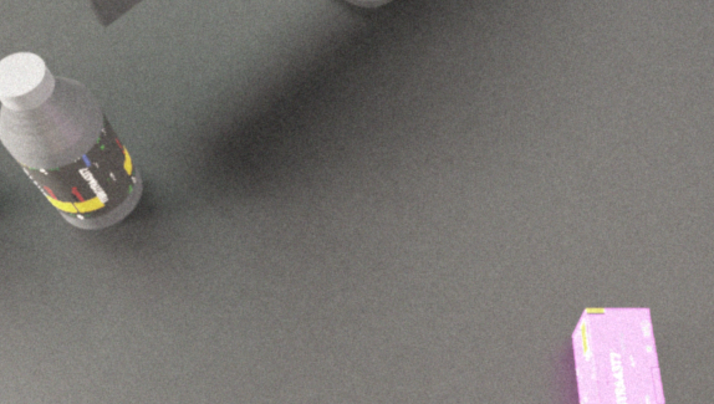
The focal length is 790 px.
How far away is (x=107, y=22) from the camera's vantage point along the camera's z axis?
0.51m

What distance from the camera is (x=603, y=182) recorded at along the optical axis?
52.1 cm

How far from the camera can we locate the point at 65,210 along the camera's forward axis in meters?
0.51

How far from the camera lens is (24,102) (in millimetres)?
430

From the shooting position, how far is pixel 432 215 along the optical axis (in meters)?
0.52

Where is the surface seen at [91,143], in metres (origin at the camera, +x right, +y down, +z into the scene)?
(-0.155, -0.034, 0.467)

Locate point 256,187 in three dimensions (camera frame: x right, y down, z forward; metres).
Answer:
(-0.067, -0.010, 0.538)

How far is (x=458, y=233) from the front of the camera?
510 millimetres

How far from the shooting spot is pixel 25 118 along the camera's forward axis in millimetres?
441

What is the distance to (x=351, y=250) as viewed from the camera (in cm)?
51.0

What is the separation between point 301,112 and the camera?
565 millimetres
